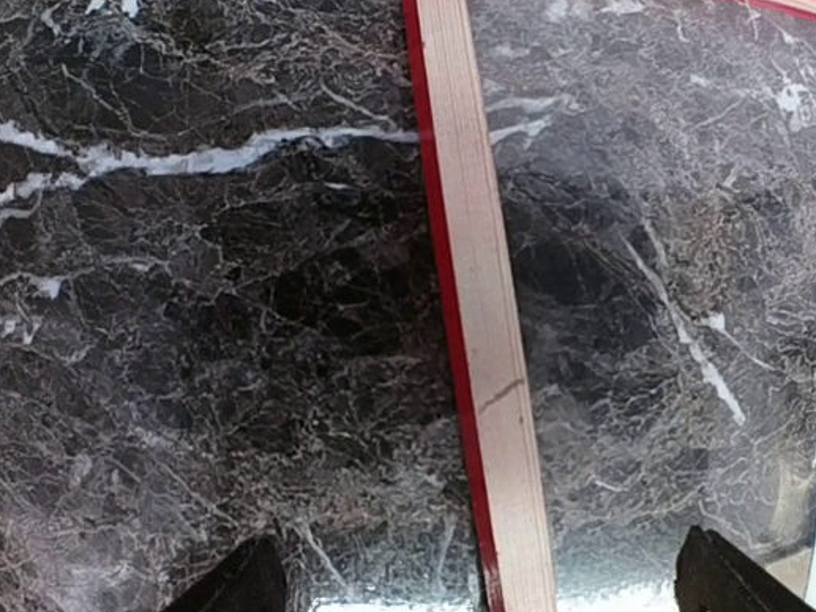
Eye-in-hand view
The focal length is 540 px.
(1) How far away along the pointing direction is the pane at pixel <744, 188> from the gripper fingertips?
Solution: approximately 12.7 centimeters
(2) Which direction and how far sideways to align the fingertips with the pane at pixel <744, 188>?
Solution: right: 10.4 centimeters
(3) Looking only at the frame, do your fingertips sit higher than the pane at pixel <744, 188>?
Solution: no
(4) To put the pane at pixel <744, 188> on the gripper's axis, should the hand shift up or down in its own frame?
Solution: up
